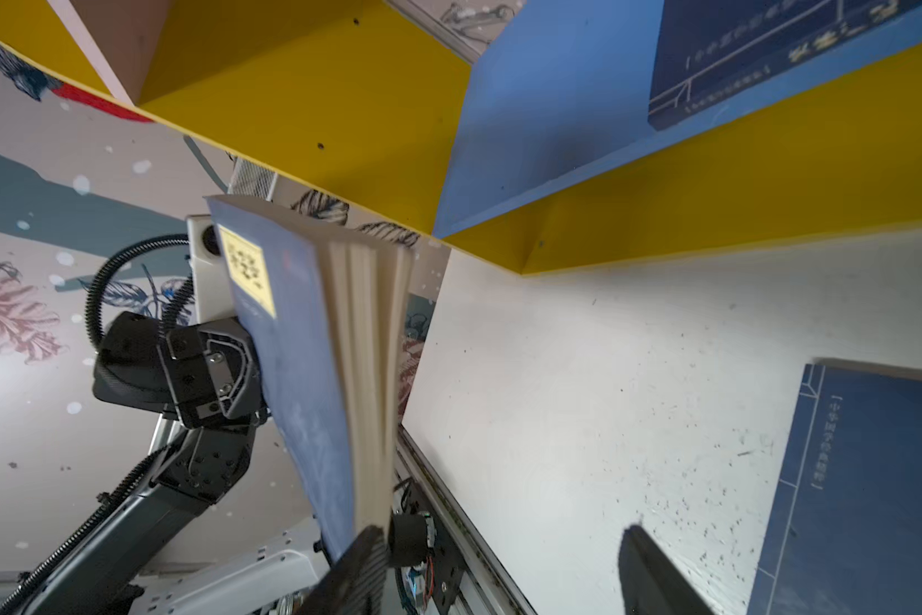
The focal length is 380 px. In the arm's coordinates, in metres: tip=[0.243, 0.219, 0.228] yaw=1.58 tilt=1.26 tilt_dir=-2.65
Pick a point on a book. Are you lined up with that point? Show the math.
Book: pixel (896, 562)
Where the gripper would land if it went straight down: (820, 551)
Offset right in the image ≈ 0.029 m
Offset up in the image ≈ -0.005 m
Image right, in the arm's axes = (cos(yaw), sin(yaw)) = (cos(1.58), sin(1.58)) = (-0.009, 1.000)
Image up, in the arm's axes = (-sin(yaw), cos(yaw)) = (-1.000, -0.009)
Move = offset right × image right + offset up × image up = 0.029 × (-0.009, 1.000) + (-0.005) × (-1.000, -0.009) = (0.005, 0.029) m
New position = tip + move = (0.243, 0.219) + (0.005, 0.029) = (0.248, 0.248) m
Distance to move = √(0.005² + 0.029²) = 0.029 m
Lined up (within 0.02 m)? 0.029 ≥ 0.02, so no
